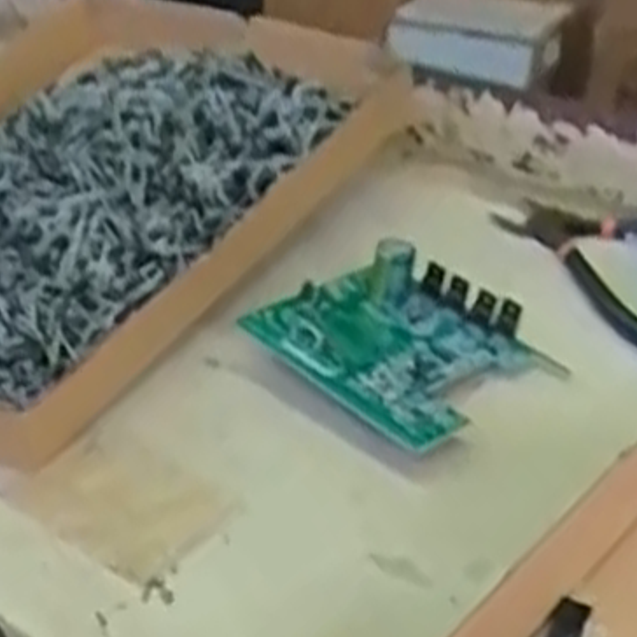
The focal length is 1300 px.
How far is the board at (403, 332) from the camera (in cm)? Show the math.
Edge pixels: (238, 320), (568, 374)
Real size ≈ 14.4 cm
Size in pixels = √((568 − 238)² + (374 − 320)²) = 334 px
Distance from the camera = focal length × real size ÷ size in pixels = 1300 × 14.4 ÷ 334 = 56.0 cm
